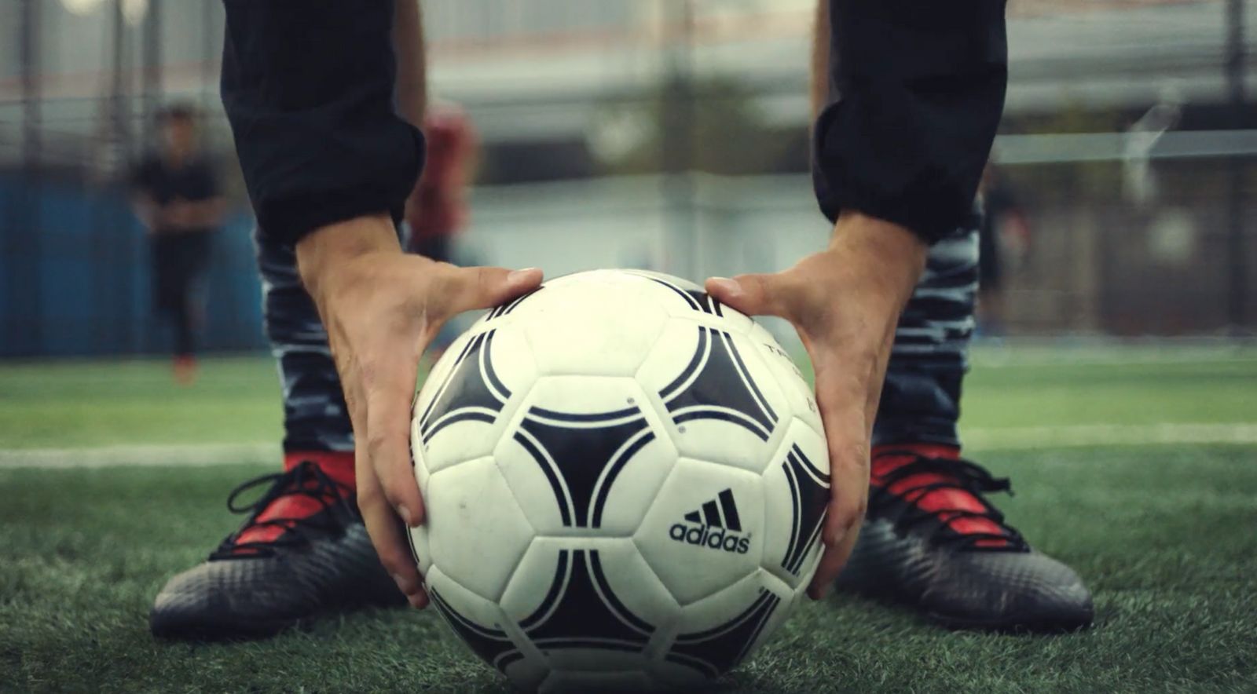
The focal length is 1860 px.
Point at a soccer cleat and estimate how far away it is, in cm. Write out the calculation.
Location: (957, 549)
Edges: (869, 494), (1080, 627)
Size in pixels = √((1080 − 869)² + (627 − 494)²) = 249 px
True size ≈ 15.1 cm
Depth = focal length × true size ÷ size in pixels = 1860 × 15.1 ÷ 249 = 112.8 cm
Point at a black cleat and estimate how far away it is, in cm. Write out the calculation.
Location: (280, 564)
Edges: (151, 627), (362, 524)
Size in pixels = √((362 − 151)² + (627 − 524)²) = 235 px
True size ≈ 14.2 cm
Depth = focal length × true size ÷ size in pixels = 1860 × 14.2 ÷ 235 = 112.4 cm
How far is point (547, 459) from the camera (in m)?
0.870
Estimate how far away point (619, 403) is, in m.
0.876
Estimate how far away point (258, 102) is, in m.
1.001
